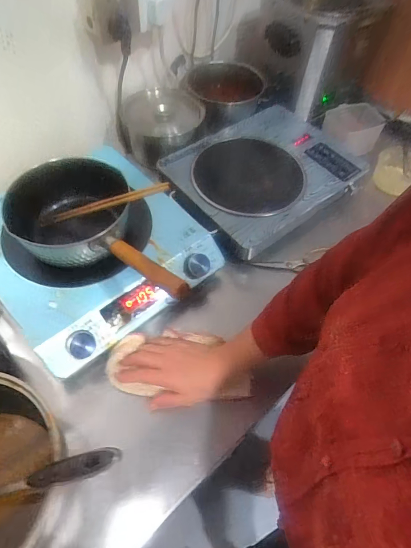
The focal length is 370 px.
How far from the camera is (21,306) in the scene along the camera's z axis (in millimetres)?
558

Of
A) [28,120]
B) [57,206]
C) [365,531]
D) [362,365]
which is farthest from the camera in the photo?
[28,120]

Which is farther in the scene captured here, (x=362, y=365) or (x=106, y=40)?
(x=106, y=40)

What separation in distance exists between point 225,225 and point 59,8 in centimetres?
47.2

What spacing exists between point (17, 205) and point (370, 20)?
76.5 cm

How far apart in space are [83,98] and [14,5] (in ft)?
0.608

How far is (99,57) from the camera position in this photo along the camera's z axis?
26.97 inches

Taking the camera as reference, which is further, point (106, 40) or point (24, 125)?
point (24, 125)

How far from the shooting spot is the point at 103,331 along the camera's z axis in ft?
1.836

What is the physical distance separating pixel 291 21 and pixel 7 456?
3.157 feet

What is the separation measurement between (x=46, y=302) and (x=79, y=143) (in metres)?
0.455

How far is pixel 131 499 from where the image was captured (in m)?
0.490

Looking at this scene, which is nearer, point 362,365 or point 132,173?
point 362,365

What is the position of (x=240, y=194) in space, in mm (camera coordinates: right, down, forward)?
(67, -153, 722)

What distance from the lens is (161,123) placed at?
2.480 feet

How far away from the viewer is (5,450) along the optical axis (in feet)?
1.639

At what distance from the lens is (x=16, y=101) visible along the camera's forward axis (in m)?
0.705

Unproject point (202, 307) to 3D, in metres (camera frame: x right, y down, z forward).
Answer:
(-0.005, 0.063, 0.692)

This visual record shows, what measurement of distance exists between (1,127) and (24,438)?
1.928 ft

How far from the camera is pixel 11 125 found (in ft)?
2.468

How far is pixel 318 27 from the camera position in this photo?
2.415 feet

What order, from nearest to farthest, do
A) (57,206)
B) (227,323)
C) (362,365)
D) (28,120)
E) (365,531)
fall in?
(365,531) < (362,365) < (57,206) < (227,323) < (28,120)

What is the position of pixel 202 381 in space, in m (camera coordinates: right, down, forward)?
(-0.004, 0.151, 0.527)
